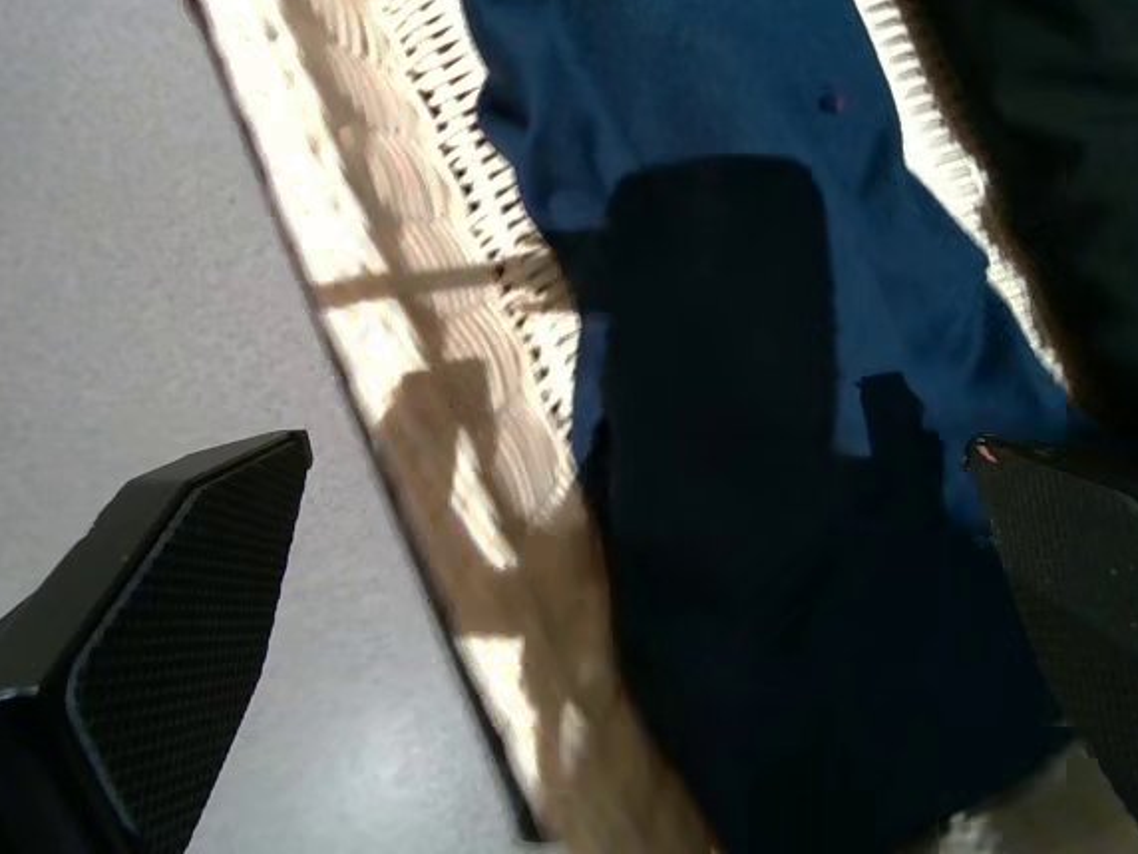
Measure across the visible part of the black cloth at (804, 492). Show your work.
Real size ≈ 8.6 cm
Edges: (612, 584), (930, 433)
Apparent size = sqrt((930 - 612)^2 + (584 - 433)^2) = 352 px
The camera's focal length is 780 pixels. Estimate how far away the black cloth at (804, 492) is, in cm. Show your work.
Distance = focal length * real size / apparent size = 780 * 8.6 / 352 = 19.1 cm
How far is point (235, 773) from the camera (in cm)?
62.2
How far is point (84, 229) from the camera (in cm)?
63.2
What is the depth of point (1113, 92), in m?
0.171
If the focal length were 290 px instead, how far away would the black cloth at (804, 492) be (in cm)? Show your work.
Distance = focal length * real size / apparent size = 290 * 8.6 / 352 = 7.1 cm
